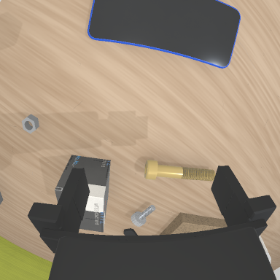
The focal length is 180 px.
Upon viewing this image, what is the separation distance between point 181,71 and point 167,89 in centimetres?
2.4

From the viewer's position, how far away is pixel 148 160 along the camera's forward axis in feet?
0.684

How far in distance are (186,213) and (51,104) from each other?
26.8 centimetres

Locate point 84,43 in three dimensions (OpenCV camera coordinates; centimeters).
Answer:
(-5.5, -9.6, 15.2)

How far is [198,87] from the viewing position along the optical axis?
0.177 m

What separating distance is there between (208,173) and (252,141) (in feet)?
0.265

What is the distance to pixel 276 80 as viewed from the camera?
6.67 inches

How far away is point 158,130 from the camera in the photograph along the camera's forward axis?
0.661 feet

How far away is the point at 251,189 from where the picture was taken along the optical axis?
0.262 metres

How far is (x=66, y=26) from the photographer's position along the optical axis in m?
0.141

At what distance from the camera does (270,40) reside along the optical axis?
0.145 metres

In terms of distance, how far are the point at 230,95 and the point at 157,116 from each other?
8.9cm

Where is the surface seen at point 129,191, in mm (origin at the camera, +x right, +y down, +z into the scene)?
(-15, 75, 248)

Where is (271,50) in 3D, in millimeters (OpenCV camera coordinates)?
(159, -108, 151)

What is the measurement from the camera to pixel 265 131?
8.07 inches

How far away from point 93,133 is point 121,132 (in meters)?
0.034

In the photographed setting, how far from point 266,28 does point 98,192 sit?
0.265 m

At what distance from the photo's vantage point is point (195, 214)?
0.285 metres

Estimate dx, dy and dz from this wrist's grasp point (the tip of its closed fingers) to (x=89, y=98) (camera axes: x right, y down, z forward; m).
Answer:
(-0.063, -0.074, 0.060)
